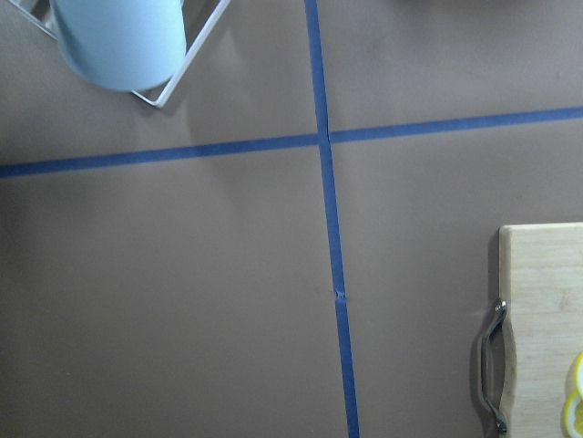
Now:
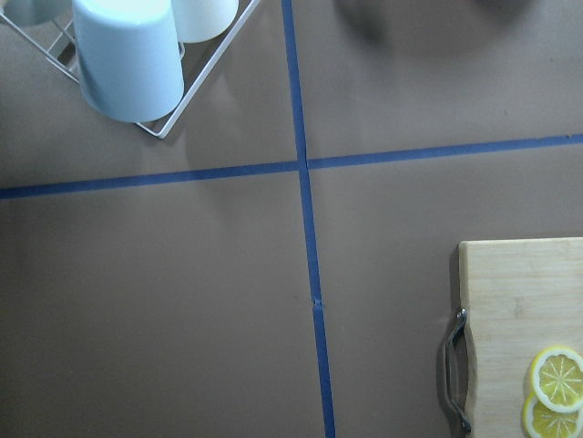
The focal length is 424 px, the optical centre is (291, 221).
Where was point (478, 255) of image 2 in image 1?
[522, 241]
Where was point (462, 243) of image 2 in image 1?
[504, 227]
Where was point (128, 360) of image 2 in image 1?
[130, 360]
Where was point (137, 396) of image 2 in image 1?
[141, 398]
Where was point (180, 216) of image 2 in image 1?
[184, 199]
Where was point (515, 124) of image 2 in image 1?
[569, 90]
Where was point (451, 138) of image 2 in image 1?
[495, 106]
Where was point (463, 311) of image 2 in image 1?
[503, 304]
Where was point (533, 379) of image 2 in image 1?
[577, 377]
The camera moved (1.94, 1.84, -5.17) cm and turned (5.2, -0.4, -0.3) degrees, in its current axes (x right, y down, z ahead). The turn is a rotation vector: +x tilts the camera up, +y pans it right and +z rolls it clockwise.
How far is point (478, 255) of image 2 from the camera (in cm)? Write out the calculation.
Match in image 1: (522, 241)
Lens distortion: small
With the camera's turn undone = (522, 241) rotated by (-5.2, 0.4, 0.3) degrees = (528, 281)
Disparity in x = 528 - 478 = 50 px
Pixels from centre = 528 - 291 = 237 px
Depth = (focal length * move right - pixels from centre * move ahead) / disparity = (424 * 1.94 - 237 * (-5.17)) / 50 = (822.56 - (-1225.29)) / 50 = 2047.85 / 50 = 41.0 cm
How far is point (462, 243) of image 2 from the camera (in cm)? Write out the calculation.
Match in image 1: (504, 227)
Lens distortion: small
With the camera's turn undone = (504, 227) rotated by (-5.2, 0.4, 0.3) degrees = (509, 267)
Disparity in x = 509 - 462 = 47 px
Pixels from centre = 509 - 291 = 218 px
Depth = (focal length * move right - pixels from centre * move ahead) / disparity = (424 * 1.94 - 218 * (-5.17)) / 47 = (822.56 - (-1127.06)) / 47 = 1949.62 / 47 = 41.5 cm
